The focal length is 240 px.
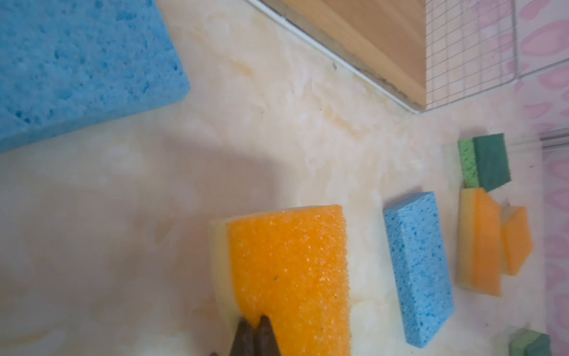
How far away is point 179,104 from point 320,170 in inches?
4.30

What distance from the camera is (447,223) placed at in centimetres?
32.1

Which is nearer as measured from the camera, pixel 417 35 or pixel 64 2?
pixel 64 2

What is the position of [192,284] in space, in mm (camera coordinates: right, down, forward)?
(-49, 53, 121)

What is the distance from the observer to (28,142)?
0.08 metres

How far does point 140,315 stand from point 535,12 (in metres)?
0.69

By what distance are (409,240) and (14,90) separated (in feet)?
0.89

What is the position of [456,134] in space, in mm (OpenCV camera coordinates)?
(229, -54, 366)

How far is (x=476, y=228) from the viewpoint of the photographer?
32.8 centimetres

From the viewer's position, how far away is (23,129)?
75 mm

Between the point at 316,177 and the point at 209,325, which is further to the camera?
the point at 316,177

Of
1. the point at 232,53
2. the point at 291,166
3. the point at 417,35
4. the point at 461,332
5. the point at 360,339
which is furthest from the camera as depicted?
the point at 461,332

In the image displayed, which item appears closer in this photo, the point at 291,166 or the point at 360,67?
the point at 291,166

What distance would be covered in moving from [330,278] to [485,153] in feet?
1.18

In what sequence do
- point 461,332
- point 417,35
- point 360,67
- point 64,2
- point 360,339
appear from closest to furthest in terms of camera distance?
point 64,2 → point 360,339 → point 360,67 → point 417,35 → point 461,332

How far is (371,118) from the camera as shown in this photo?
242 mm

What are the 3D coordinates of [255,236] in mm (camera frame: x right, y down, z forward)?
(-12, 22, 94)

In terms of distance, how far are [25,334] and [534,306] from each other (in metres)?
0.73

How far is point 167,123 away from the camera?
0.403 feet

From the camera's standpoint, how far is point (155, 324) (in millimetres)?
107

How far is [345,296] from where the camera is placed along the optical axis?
0.12 metres

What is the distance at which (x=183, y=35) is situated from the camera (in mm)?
134

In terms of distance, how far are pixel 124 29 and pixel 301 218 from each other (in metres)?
0.11
